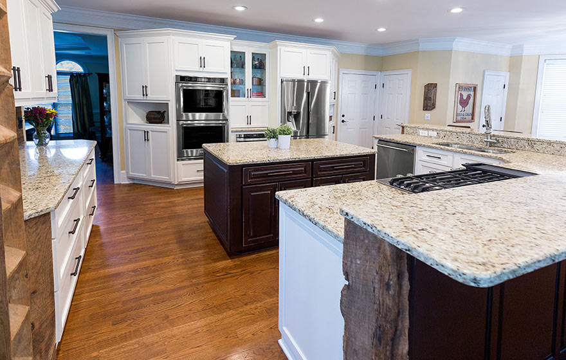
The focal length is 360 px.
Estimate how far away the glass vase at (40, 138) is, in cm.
347.5
